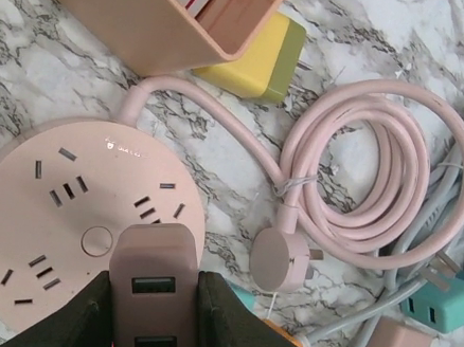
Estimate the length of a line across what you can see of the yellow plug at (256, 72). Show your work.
Physical size ≈ 4.6 cm
Edge pixels: (229, 91), (304, 39)
Size in the image = √((304 - 229)² + (91 - 39)²) = 91 px
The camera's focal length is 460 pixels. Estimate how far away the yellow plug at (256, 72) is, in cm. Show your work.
Distance = focal length · physical size / size in the image = 460 · 4.6 / 91 = 23.3 cm
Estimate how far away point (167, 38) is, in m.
0.16
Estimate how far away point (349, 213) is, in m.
0.30
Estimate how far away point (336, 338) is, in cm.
32.3
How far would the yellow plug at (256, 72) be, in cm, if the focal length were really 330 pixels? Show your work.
Distance = focal length · physical size / size in the image = 330 · 4.6 / 91 = 16.7 cm
